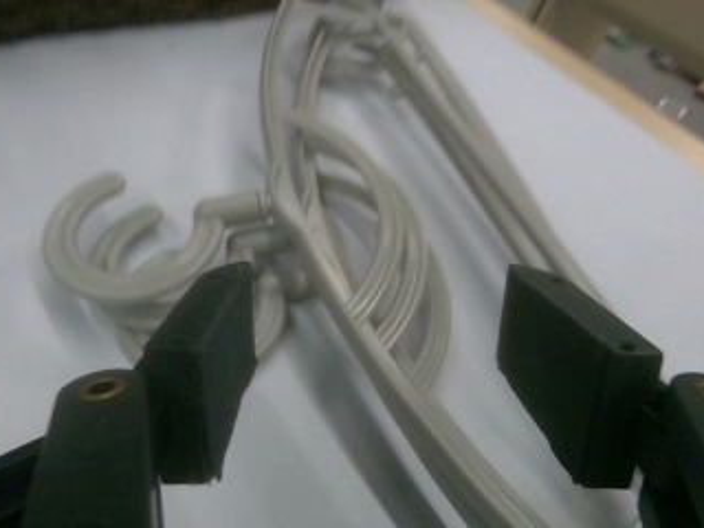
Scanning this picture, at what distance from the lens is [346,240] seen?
0.746 feet

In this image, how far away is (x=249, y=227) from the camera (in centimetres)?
19.8

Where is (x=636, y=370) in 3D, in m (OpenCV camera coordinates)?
(0.042, 0.016, 0.071)

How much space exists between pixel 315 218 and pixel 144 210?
76mm

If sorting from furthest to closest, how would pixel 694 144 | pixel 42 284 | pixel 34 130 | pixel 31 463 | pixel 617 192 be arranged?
pixel 694 144 → pixel 617 192 → pixel 34 130 → pixel 42 284 → pixel 31 463

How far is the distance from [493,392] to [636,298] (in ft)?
0.356

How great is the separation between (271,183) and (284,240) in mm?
25

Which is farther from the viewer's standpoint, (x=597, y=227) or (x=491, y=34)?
(x=491, y=34)

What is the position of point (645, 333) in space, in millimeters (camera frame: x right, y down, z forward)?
(141, 33, 234)

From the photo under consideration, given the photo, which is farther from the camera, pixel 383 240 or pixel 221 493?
pixel 383 240

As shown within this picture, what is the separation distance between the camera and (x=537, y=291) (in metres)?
0.090

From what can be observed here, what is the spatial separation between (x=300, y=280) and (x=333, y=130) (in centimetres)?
7.9

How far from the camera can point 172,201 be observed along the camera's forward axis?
0.220 meters

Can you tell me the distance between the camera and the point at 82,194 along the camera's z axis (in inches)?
7.55

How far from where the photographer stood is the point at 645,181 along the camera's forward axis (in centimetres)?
32.0

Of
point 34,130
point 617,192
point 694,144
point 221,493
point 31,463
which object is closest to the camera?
point 31,463

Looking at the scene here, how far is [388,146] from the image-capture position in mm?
282

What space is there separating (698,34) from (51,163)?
1572 millimetres

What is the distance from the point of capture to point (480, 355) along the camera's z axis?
0.205 meters

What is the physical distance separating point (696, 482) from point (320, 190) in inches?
7.80

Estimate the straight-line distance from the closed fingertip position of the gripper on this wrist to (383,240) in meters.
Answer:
0.084

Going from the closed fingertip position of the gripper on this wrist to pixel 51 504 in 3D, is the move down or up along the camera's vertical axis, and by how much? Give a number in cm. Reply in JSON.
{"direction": "down", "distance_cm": 1.8}

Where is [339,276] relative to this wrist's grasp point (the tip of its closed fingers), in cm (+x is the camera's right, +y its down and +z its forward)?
(-0.9, -0.2, 7.0)

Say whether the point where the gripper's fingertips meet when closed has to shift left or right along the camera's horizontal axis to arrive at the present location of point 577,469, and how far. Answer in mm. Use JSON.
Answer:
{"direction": "right", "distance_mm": 31}

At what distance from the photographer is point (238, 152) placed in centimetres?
25.0

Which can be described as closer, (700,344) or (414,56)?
(700,344)

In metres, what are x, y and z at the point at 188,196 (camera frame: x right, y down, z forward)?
(-0.078, -0.032, 0.224)
